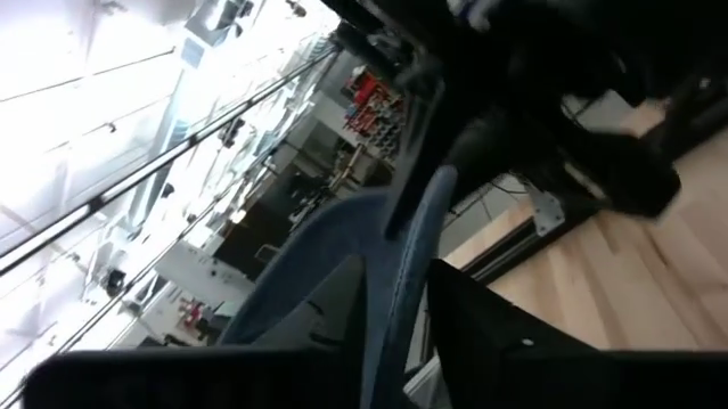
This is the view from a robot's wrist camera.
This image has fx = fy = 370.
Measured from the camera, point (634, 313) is 40.8 cm away.
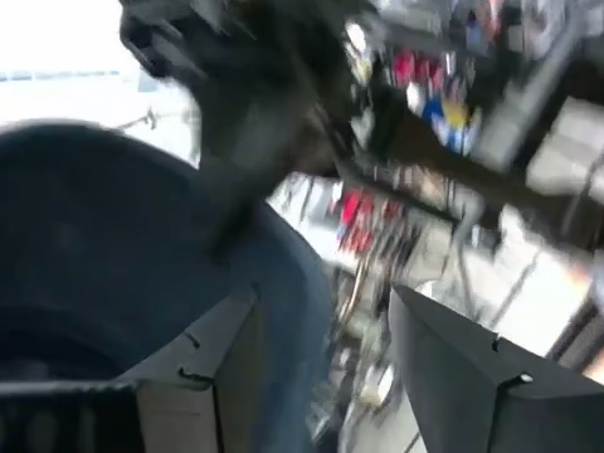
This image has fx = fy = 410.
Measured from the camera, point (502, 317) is 257.9 cm away.
